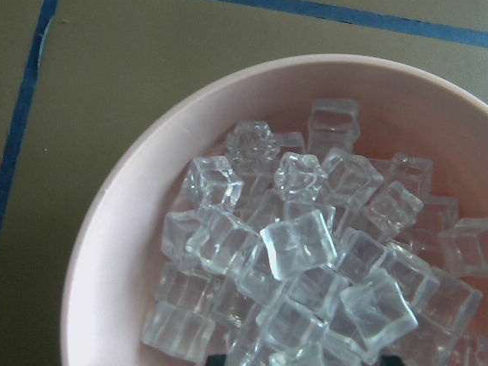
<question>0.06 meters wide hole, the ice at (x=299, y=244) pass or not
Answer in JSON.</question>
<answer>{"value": true}</answer>
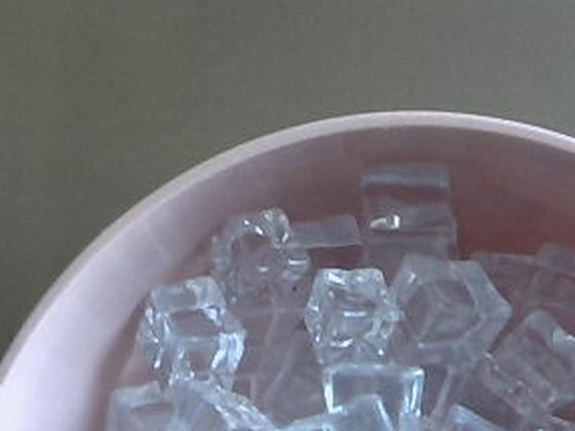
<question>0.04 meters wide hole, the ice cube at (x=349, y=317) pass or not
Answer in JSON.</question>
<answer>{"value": true}</answer>
